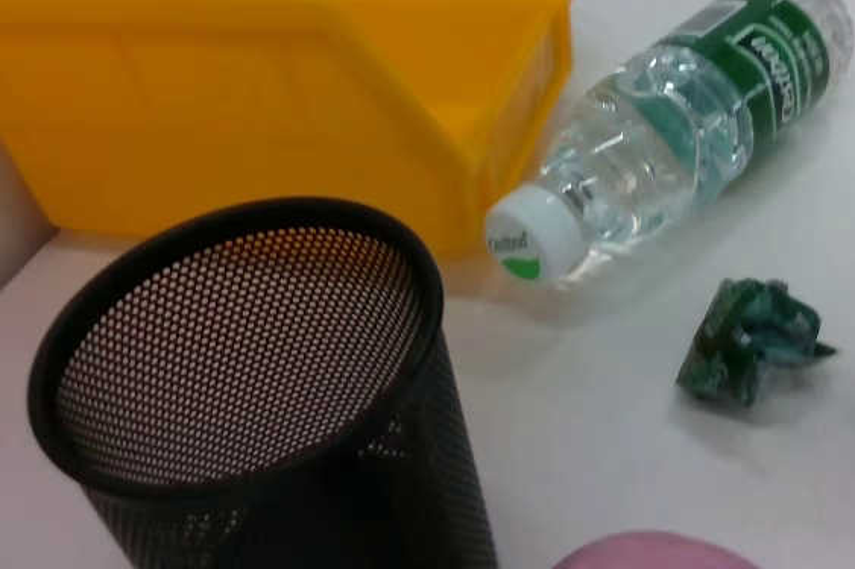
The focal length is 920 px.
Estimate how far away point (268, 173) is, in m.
0.335
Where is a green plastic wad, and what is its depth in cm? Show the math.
Position in the image: (747, 337)
Opposite edges: (676, 381), (803, 302)
Apparent span = √((803 - 676)² + (381 - 302)²) = 150 px
Actual span ≈ 4.4 cm
Distance from the camera = focal length · actual span / apparent span = 920 · 4.4 / 150 = 27.0 cm
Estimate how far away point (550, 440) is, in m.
0.279
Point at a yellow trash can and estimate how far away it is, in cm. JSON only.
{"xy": [274, 69], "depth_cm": 29.9}
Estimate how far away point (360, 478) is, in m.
0.170
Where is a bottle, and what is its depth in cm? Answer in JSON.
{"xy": [682, 144], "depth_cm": 31.9}
